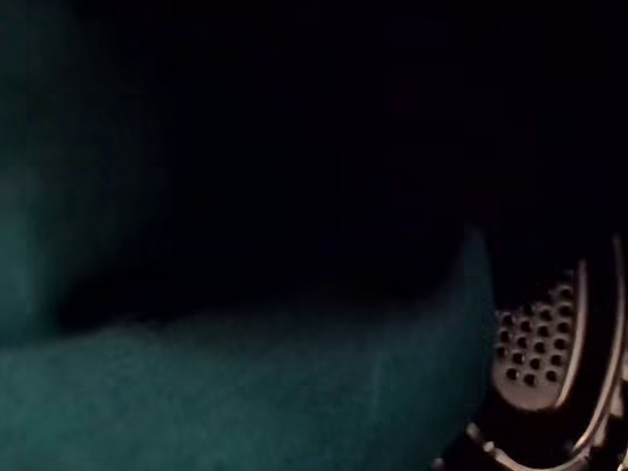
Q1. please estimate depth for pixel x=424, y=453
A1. 0.071 metres.

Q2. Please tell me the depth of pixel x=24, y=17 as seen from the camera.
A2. 0.056 metres.

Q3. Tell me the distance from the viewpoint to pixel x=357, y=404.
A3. 0.063 metres.

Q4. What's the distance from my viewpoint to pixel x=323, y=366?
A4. 0.063 metres.

